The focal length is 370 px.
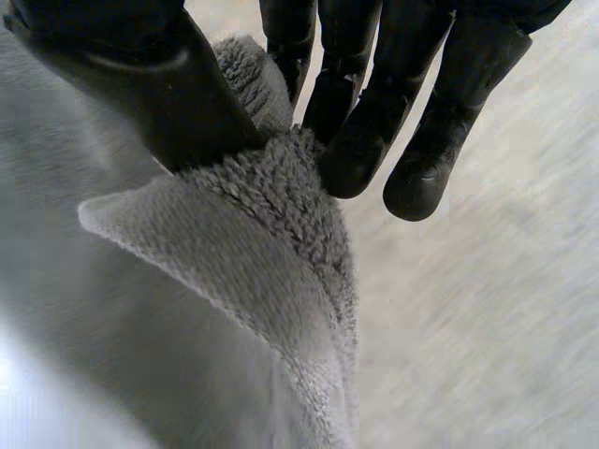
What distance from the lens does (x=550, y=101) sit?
557mm

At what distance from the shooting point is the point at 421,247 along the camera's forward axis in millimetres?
555

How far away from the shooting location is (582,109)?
54.4cm

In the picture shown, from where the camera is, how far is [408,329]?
0.533 m

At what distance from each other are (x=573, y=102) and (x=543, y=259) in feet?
0.805

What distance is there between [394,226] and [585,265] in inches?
10.25

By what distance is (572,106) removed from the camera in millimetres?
548

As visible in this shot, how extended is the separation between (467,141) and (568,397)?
37.6cm

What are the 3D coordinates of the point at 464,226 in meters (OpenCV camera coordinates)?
(0.251, 0.008, 0.548)

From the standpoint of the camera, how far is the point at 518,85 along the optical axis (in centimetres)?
57.2

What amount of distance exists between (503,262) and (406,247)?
13.5 cm

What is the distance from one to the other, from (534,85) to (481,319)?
0.370m

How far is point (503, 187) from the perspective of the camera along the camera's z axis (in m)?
0.547

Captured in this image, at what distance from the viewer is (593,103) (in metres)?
0.543

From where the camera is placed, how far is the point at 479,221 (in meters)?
0.545

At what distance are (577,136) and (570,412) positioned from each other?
1.258ft

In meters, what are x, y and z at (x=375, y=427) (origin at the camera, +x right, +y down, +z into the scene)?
(0.112, 0.290, 0.514)

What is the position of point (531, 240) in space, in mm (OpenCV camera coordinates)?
(336, 28, 523)
